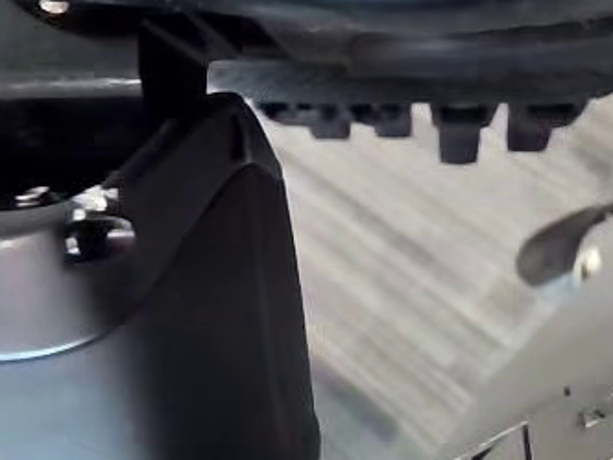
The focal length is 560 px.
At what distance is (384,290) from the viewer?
67.3 cm

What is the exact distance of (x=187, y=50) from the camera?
2.49 inches

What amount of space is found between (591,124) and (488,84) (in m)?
0.524

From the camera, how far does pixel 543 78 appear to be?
0.070 metres

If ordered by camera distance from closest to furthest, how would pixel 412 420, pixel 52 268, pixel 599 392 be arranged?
pixel 52 268 → pixel 599 392 → pixel 412 420

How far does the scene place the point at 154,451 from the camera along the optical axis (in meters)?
0.058

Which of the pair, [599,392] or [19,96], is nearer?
[19,96]

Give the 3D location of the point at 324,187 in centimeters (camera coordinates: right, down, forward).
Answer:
(2.3, -5.3, 69.0)

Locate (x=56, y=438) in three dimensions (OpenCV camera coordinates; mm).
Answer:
(-23, 19, 56)

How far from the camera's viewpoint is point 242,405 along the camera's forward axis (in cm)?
6.6

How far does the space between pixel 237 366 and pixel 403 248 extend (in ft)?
1.963

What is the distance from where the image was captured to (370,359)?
0.701 meters

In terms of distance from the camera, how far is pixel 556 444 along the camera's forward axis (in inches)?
5.50

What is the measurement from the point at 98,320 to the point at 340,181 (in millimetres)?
631

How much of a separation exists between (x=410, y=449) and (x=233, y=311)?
69.9 cm

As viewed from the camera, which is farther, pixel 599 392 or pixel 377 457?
pixel 377 457

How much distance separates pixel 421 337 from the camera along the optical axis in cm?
66.0

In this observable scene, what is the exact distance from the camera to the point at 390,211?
65.1cm

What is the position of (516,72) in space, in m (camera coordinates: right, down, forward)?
(0.027, -0.020, 0.069)

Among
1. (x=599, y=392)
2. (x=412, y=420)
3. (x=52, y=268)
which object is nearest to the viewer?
(x=52, y=268)

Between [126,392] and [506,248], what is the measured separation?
1.910 feet
